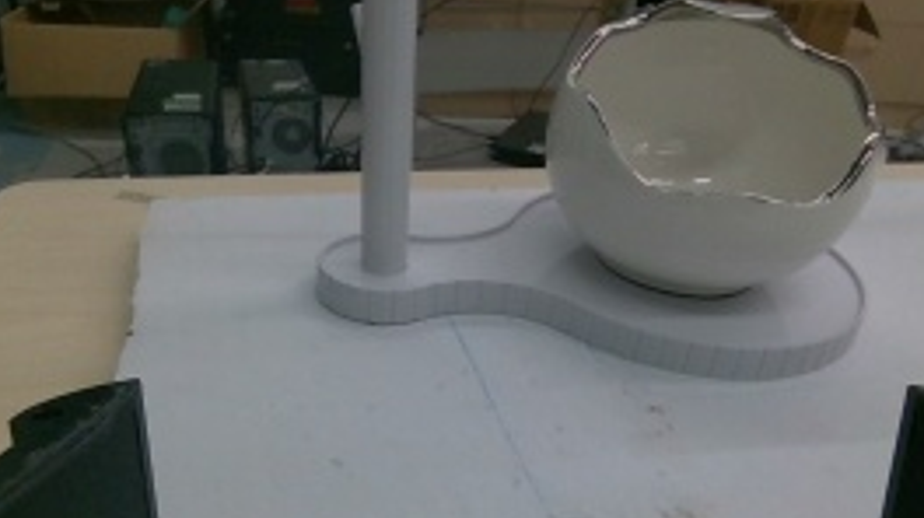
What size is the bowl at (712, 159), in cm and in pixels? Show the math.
True size: about 12.9 cm
Edge pixels: (575, 64), (834, 236)
Size in the image = sqrt((834 - 575)^2 + (236 - 64)^2) = 311 px
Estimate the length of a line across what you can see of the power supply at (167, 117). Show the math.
True size: about 17.5 cm
Edge pixels: (124, 117), (222, 117)
Size in the image = 222 - 124 = 98 px
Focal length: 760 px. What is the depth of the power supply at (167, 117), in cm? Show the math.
Depth = focal length * true size / size in the image = 760 * 17.5 / 98 = 135.7 cm
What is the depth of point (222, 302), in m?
0.33
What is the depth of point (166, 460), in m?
0.24
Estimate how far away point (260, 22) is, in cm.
250.4
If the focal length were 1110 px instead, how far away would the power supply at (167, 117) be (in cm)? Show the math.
Depth = focal length * true size / size in the image = 1110 * 17.5 / 98 = 198.2 cm
